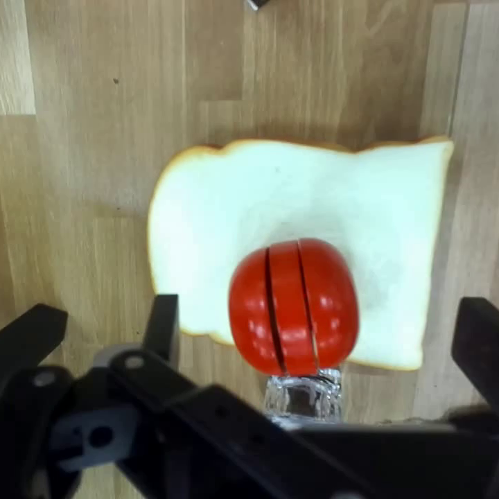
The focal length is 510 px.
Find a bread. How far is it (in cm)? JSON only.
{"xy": [258, 193], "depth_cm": 22.3}
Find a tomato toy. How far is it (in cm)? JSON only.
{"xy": [292, 288], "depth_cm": 17.6}
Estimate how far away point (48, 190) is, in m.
0.27
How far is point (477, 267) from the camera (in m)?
0.23
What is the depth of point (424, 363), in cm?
25.5
